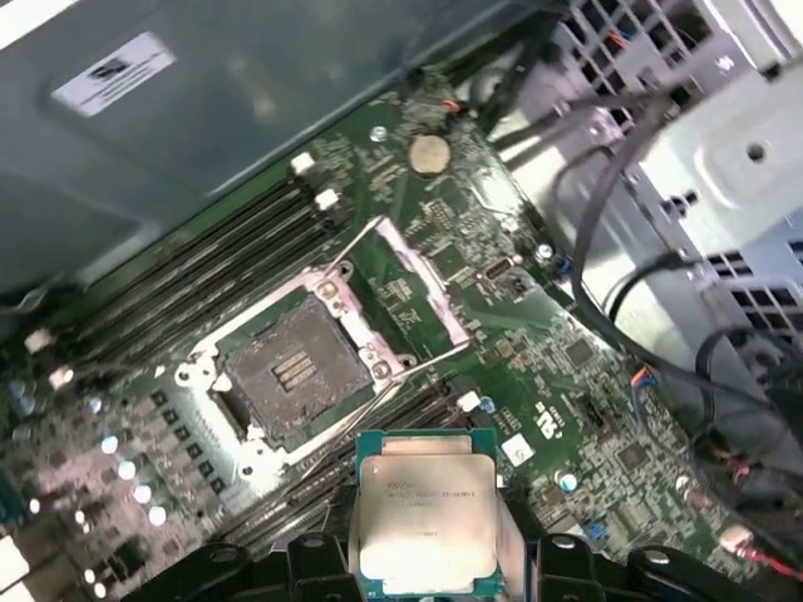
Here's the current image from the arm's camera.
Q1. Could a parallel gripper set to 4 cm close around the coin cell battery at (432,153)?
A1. Yes.

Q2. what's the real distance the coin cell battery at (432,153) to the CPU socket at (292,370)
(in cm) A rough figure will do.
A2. The distance is about 12 cm.

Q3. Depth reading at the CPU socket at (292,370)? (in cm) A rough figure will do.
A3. It's roughly 24 cm from the lens.

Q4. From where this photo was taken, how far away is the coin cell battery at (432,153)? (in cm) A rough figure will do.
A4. Roughly 24 cm.

